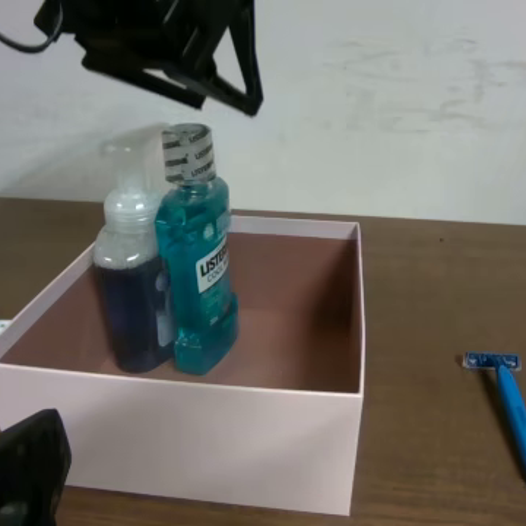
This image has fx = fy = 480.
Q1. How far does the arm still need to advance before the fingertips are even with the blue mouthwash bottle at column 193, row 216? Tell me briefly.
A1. Roughly 21.4 centimeters ahead of the tips.

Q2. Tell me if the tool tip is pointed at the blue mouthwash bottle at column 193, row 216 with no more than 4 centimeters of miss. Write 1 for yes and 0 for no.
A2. 0

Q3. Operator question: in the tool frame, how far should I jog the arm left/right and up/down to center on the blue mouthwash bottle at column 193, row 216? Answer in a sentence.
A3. Go 6.6 centimeters to the left and 2.8 centimeters down.

